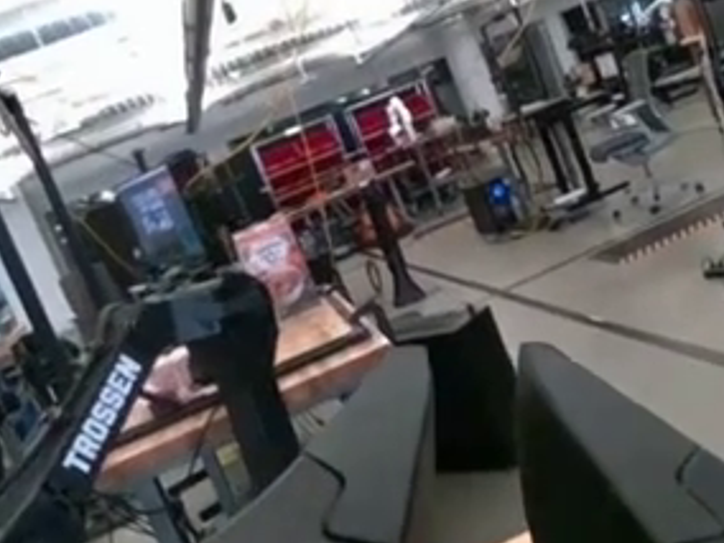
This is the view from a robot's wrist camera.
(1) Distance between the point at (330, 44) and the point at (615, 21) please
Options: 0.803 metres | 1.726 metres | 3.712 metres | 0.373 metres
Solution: 1.726 metres
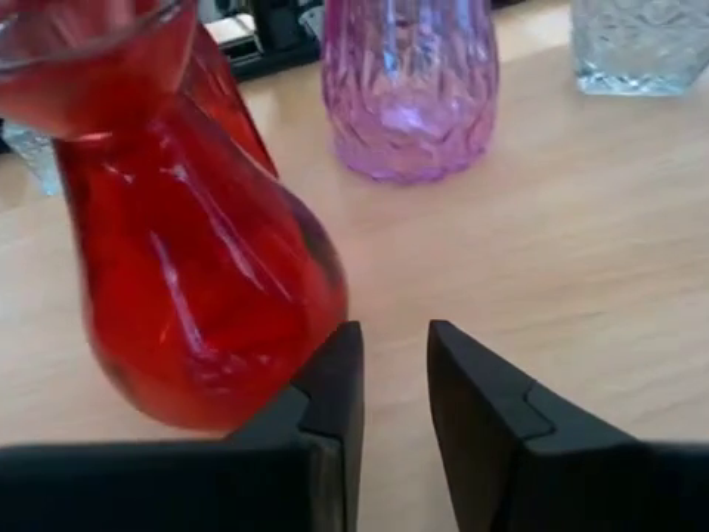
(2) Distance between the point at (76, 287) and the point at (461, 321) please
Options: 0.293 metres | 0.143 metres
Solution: 0.143 metres
